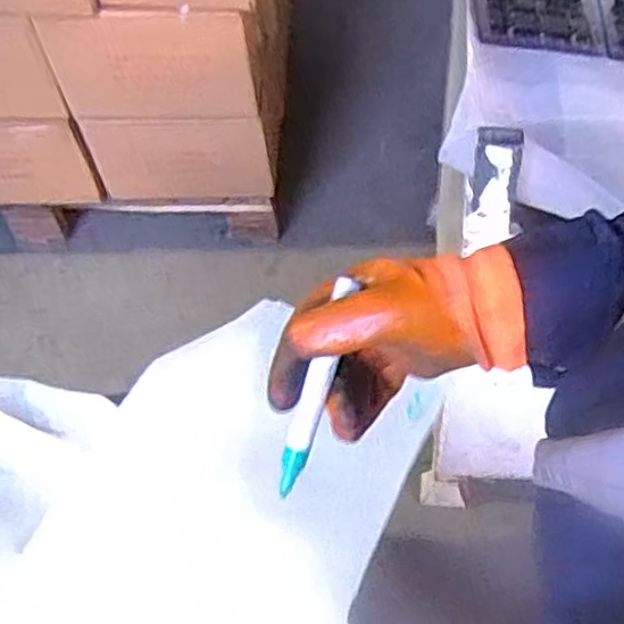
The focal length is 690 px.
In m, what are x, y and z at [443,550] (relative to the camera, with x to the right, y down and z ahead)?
(0.243, 0.439, 1.204)

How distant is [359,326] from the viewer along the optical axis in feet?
1.213

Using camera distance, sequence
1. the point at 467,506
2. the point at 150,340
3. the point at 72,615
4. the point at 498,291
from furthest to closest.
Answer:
the point at 150,340
the point at 467,506
the point at 72,615
the point at 498,291

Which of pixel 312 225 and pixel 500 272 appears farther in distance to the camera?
pixel 312 225

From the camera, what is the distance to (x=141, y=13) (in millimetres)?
1484

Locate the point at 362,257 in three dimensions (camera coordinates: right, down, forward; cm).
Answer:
(13.7, -12.5, 182.4)

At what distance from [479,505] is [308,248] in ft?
2.625

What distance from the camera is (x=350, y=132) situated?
6.897 feet

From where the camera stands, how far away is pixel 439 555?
119.6cm

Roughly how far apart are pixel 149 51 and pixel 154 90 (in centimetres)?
8.3

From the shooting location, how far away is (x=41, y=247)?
6.236ft

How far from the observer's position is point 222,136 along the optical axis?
5.576ft

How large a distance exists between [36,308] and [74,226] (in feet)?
0.965

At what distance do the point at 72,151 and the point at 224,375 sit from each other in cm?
115.2

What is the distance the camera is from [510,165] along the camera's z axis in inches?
28.44

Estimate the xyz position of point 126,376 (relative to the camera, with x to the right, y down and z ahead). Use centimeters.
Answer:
(-40.8, 16.1, 165.3)

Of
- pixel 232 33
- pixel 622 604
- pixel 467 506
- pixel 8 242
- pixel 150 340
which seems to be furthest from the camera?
pixel 8 242

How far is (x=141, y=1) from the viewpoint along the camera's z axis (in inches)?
58.90

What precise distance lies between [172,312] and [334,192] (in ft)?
1.633

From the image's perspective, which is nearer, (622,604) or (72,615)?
(622,604)

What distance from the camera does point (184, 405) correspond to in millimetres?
742

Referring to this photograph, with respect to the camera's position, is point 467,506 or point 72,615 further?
point 467,506

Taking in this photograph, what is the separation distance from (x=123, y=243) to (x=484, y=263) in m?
1.670
